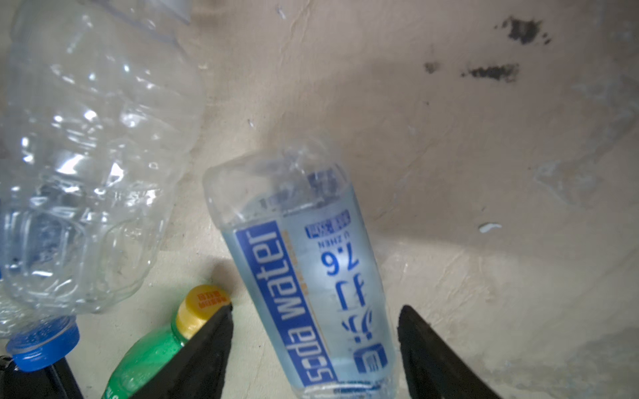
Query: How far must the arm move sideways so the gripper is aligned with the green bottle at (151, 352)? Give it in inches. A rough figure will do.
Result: 4 in to the left, roughly.
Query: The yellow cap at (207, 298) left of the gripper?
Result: Yes.
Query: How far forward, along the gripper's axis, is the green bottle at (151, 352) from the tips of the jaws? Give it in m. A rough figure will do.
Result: 0.02 m more.
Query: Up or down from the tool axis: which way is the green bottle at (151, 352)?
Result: You'd move down.
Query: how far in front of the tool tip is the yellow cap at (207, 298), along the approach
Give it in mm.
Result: Estimated 39 mm.
